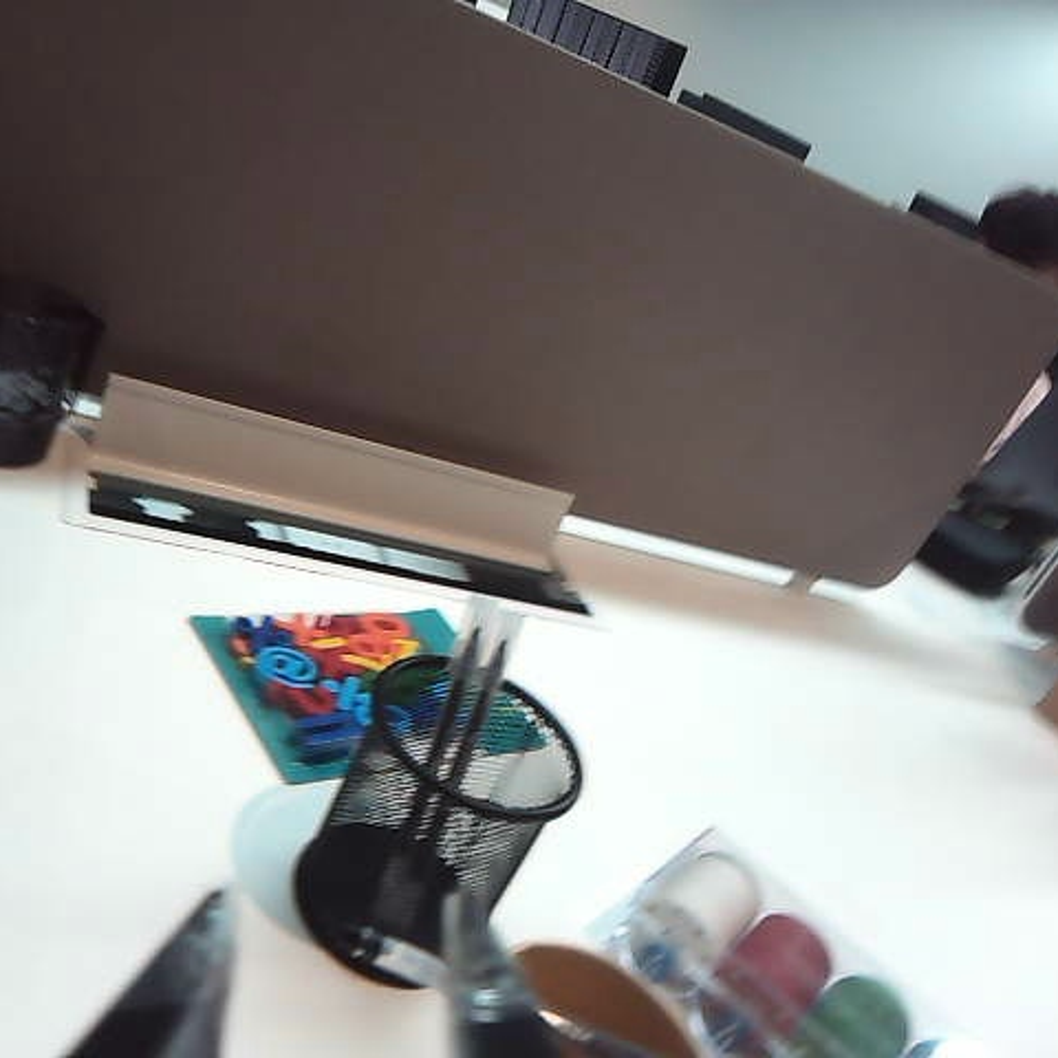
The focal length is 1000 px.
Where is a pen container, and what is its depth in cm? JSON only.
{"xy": [446, 799], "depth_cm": 35.2}
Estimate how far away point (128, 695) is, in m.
0.476
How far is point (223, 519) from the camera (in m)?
0.661
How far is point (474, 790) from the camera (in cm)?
43.2
